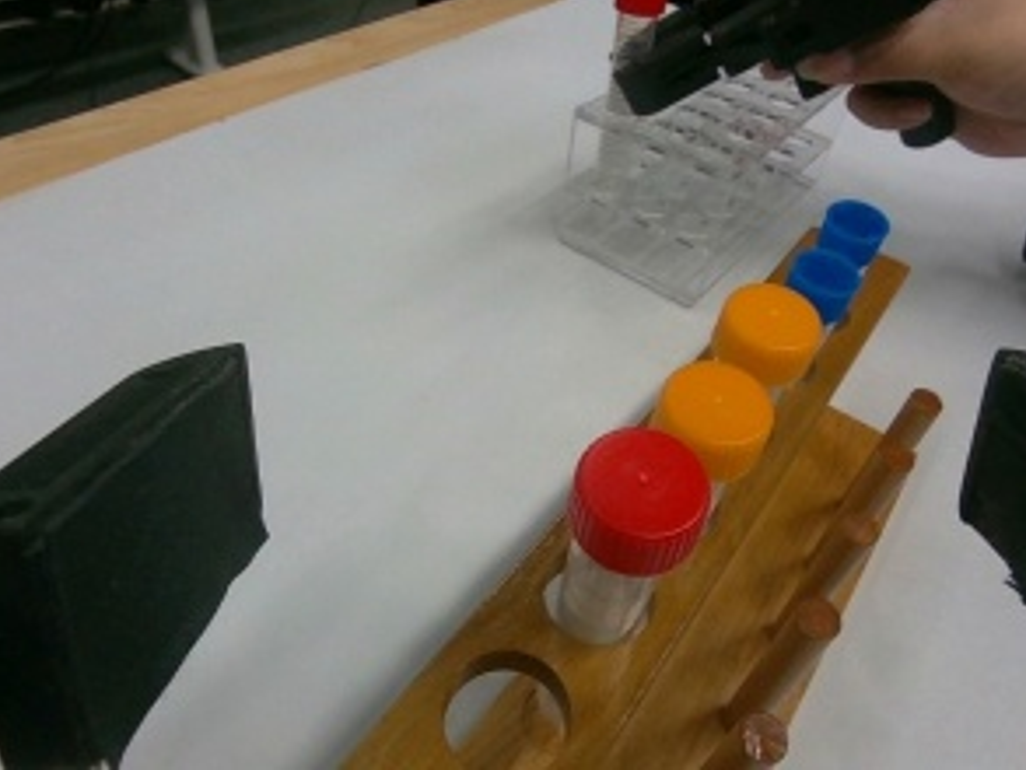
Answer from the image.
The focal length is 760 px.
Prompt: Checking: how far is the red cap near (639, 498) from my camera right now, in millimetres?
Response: About 112 mm from the camera.

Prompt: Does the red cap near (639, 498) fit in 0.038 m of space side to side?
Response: Yes

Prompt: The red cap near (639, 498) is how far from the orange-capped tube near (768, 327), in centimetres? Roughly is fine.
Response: Just about 6 cm.

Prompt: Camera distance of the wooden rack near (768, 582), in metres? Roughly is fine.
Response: Estimated at 0.24 m.

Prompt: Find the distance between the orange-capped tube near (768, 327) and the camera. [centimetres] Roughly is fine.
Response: Roughly 16 cm.

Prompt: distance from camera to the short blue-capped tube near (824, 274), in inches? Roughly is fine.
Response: Looks like 7 in.

